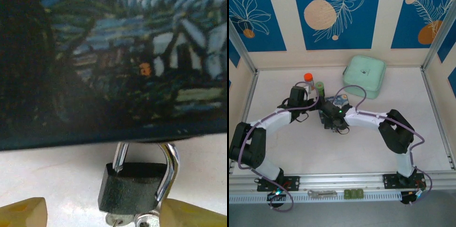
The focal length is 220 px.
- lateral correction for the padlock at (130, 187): Right.
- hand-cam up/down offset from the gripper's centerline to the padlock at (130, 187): 0.4 centimetres up.
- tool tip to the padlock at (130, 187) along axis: 1.0 centimetres.
